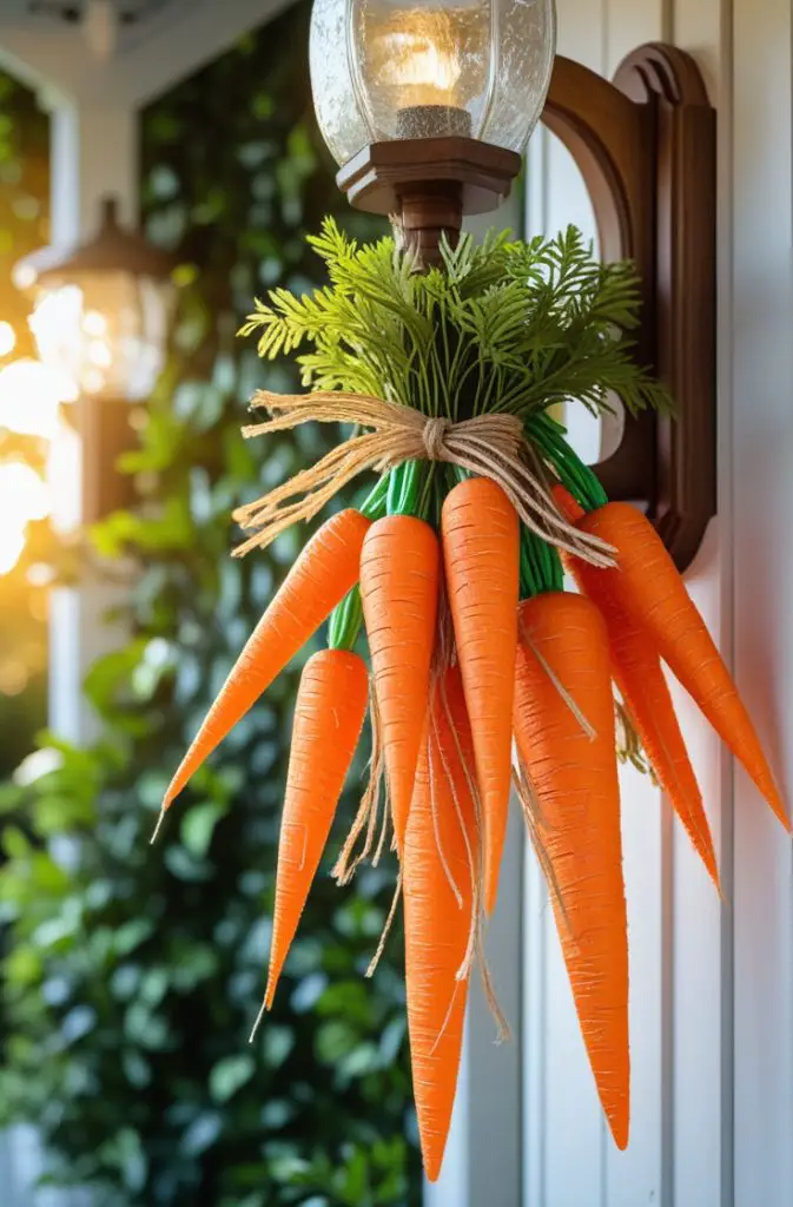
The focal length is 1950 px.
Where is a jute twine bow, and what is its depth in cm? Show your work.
Position in the image: (397, 448)
Endpoints: (245, 434), (610, 549)
Size in the image = sqrt((610 - 245)**2 + (549 - 434)**2) = 383 px
Actual size ~ 23.7 cm
Depth = focal length * actual size / size in the image = 1950 * 23.7 / 383 = 120.7 cm
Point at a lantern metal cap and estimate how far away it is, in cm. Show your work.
Position in the image: (429, 166)
Endpoints: (337, 177), (521, 166)
Size in the image = sqrt((521 - 337)**2 + (177 - 166)**2) = 184 px
Actual size ~ 11.0 cm
Depth = focal length * actual size / size in the image = 1950 * 11.0 / 184 = 116.6 cm
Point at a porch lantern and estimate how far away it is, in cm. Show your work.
Position in the image: (103, 341)
Endpoints: (103, 203), (107, 512)
Size in the image = sqrt((107 - 103)**2 + (512 - 203)**2) = 309 px
Actual size ~ 35.8 cm
Depth = focal length * actual size / size in the image = 1950 * 35.8 / 309 = 225.9 cm
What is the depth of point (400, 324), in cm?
118.6
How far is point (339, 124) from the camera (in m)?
1.199
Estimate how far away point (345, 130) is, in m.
1.197
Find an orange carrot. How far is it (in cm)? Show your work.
Position in the image: (577, 819)
Endpoints: (553, 593), (621, 1143)
Size in the image = sqrt((621 - 553)**2 + (1143 - 593)**2) = 554 px
Actual size ~ 33.5 cm
Depth = focal length * actual size / size in the image = 1950 * 33.5 / 554 = 117.9 cm
